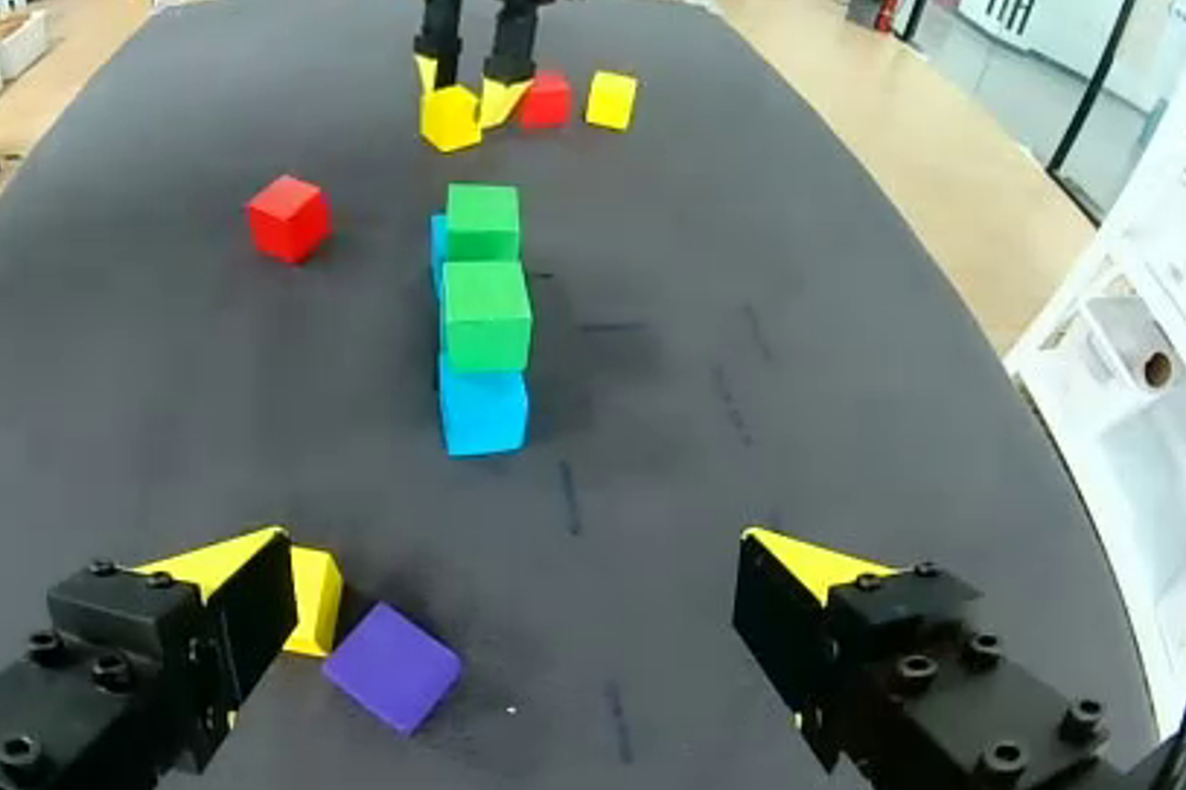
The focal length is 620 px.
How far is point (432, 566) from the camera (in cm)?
20.7
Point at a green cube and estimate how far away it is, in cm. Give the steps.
Pixel: (482, 292)
Edges: (488, 263), (488, 371)
Size in the image = 371 - 263 = 108 px
Physical size ≈ 4.0 cm
Depth = focal length · physical size / size in the image = 620 · 4.0 / 108 = 23.0 cm
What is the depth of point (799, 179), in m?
0.419
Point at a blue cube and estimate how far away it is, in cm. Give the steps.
Pixel: (482, 403)
Edges: (440, 406), (525, 400)
Size in the image = √((525 - 440)² + (406 - 400)²) = 85 px
Physical size ≈ 3.1 cm
Depth = focal length · physical size / size in the image = 620 · 3.1 / 85 = 22.6 cm
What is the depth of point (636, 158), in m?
0.406
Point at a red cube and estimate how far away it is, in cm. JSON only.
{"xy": [289, 214], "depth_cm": 28.2}
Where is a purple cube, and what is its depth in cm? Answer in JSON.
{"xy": [391, 666], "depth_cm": 15.4}
